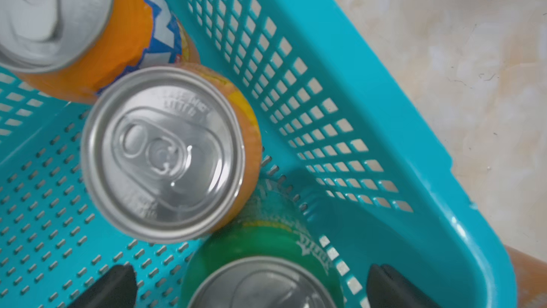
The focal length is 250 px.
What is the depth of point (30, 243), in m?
0.20
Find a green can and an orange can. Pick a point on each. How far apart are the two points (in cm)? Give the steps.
Green can: pixel (261, 285), depth ≈ 8.0 cm
Orange can: pixel (63, 8), depth ≈ 8.0 cm
Gap in the image plane ≈ 10.3 cm
Depth gap = 8.0 - 8.0 = 0.0 cm
Total distance = √(gap in the image plane² + depth gap²) = √(10.3² + 0.0²) = 10.3 cm
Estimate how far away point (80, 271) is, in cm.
19.8
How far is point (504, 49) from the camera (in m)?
0.19
